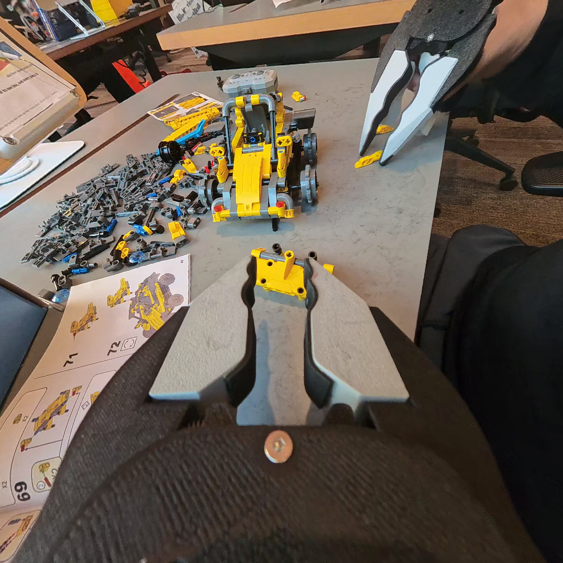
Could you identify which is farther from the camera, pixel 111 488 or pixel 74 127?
pixel 74 127

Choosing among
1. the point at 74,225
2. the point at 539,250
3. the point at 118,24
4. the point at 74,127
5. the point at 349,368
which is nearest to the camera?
the point at 349,368

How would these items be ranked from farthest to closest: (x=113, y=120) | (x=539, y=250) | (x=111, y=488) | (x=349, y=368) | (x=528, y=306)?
(x=113, y=120) → (x=539, y=250) → (x=528, y=306) → (x=349, y=368) → (x=111, y=488)

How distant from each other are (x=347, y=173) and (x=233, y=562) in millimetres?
320

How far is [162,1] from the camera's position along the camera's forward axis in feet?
12.925

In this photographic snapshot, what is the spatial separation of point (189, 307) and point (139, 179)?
0.341 metres

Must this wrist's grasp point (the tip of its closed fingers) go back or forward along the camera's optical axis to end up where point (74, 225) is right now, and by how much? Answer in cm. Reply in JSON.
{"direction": "forward", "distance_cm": 15.0}

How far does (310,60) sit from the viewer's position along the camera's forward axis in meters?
0.591

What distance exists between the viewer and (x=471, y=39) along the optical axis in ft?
0.703

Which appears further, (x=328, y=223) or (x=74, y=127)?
(x=74, y=127)

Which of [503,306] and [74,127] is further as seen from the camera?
[74,127]

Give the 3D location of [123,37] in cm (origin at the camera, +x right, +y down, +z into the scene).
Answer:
(-103.7, -159.9, 155.1)

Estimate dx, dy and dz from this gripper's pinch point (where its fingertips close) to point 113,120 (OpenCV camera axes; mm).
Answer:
(-390, -361, 398)

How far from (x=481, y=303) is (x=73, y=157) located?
2.243 feet

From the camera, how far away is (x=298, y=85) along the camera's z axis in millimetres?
488

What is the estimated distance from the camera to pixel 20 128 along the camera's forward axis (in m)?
0.342

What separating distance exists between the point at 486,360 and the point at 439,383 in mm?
168

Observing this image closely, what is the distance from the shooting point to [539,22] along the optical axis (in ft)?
0.747

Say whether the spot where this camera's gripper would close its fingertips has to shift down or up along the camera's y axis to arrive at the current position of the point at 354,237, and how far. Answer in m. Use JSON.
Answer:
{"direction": "up", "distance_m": 0.028}

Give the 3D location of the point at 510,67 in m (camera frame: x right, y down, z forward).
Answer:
(0.251, -0.235, 0.259)

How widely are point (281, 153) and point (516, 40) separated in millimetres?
256

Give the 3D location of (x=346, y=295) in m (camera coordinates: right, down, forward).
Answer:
(0.028, 0.006, 0.100)

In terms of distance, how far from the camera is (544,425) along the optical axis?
14.0 cm

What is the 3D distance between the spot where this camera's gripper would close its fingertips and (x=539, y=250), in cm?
23.3

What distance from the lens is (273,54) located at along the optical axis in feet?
1.980

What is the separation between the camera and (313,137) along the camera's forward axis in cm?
28.3

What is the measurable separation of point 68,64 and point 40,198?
1.700 meters
